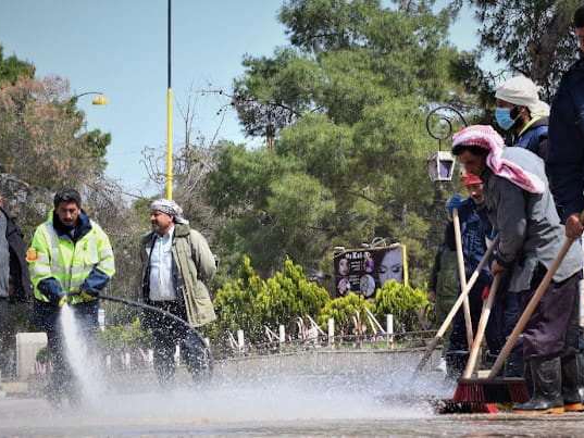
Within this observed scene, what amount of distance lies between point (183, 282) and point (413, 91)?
70.4 feet

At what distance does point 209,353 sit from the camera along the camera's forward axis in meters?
10.0

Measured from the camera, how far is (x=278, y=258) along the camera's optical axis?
32.5m

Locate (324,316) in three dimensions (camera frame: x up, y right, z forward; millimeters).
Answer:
(-1557, 519, 20259)

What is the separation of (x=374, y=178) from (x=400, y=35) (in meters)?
4.05

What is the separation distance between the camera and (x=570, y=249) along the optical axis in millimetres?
5992

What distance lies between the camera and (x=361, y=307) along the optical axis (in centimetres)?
1990

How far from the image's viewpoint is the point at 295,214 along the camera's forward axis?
96.8 ft

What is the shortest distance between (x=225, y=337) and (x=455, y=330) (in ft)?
44.3

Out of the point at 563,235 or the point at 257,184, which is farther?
the point at 257,184

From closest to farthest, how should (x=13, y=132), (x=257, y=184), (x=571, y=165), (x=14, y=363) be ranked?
(x=571, y=165) → (x=14, y=363) → (x=257, y=184) → (x=13, y=132)

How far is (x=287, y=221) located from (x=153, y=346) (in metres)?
19.9

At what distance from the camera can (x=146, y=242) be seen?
1025cm

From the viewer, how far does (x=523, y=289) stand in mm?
6135

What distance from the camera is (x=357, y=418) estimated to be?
6.11m

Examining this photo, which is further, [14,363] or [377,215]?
[377,215]

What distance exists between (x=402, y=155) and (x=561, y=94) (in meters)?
22.8

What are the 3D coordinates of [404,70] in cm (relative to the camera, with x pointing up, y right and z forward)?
(355, 267, 3032)

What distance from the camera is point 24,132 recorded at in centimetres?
3812

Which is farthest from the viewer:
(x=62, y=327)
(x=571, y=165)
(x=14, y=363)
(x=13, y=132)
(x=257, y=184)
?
(x=13, y=132)

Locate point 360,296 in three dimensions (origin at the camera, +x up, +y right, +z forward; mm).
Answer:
(-1276, 1132, 21021)

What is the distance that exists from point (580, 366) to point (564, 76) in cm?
164

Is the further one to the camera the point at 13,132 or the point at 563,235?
the point at 13,132
